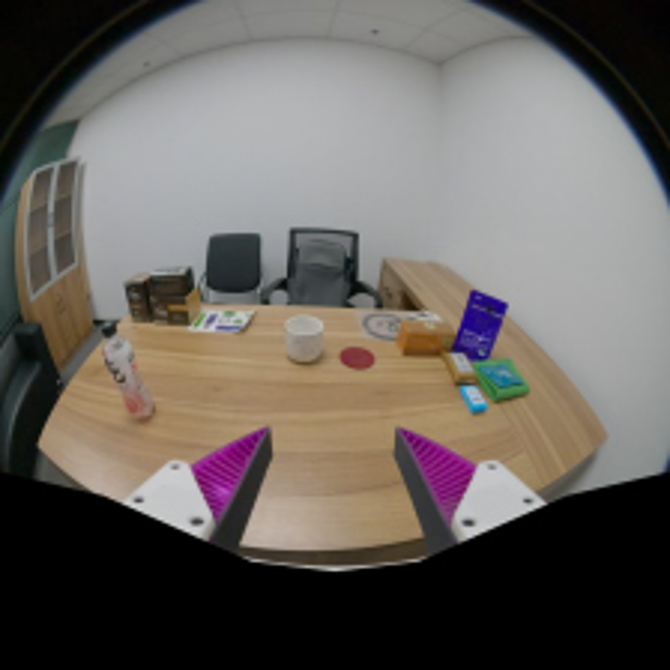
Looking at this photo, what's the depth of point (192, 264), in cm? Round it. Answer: 177cm
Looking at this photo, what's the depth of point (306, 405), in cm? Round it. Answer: 51cm
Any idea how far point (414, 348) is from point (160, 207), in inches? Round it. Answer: 80in
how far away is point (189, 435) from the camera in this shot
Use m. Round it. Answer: 0.40m
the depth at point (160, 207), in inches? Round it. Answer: 59in
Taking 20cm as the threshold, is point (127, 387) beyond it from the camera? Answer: yep
